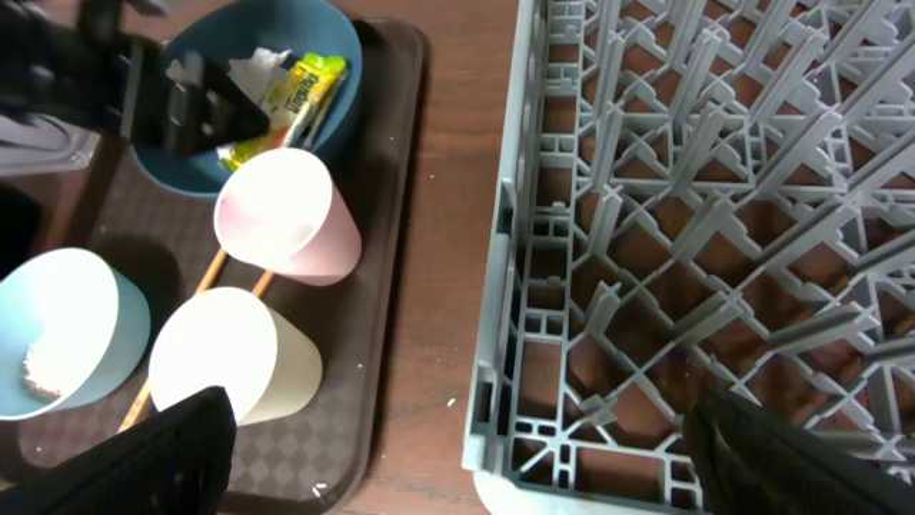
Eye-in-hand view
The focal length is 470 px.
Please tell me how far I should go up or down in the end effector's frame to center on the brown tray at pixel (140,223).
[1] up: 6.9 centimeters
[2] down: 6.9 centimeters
2

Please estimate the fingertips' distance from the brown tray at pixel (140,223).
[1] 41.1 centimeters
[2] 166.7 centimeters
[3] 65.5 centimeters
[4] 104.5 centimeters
1

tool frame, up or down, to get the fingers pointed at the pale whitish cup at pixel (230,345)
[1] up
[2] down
2

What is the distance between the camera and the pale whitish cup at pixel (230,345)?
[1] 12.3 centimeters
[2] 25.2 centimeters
2

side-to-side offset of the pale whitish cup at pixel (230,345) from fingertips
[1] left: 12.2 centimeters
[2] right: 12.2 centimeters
1

